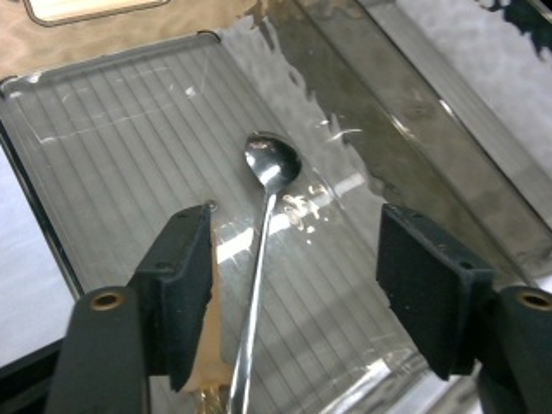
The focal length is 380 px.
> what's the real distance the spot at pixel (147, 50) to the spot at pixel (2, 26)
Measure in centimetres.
8.4 centimetres
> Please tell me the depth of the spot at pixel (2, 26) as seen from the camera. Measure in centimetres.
19.3 centimetres
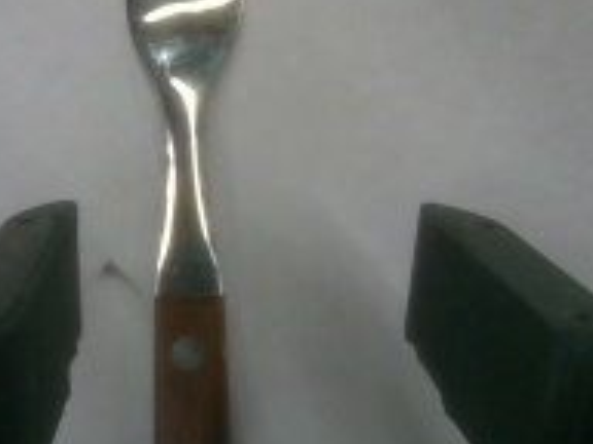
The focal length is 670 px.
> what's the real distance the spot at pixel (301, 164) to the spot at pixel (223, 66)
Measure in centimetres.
2.6 centimetres
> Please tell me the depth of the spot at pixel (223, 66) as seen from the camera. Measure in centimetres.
13.6 centimetres
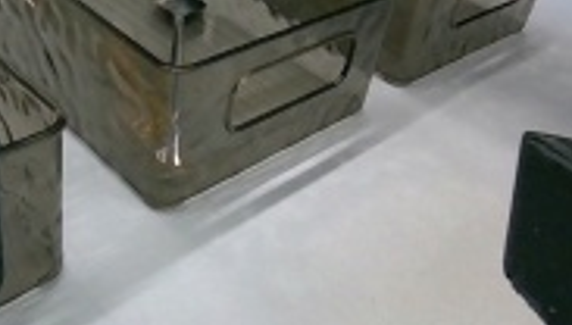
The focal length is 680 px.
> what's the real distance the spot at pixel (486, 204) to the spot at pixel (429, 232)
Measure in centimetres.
4.1 centimetres
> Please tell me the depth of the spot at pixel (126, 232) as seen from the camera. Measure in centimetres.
28.7 centimetres
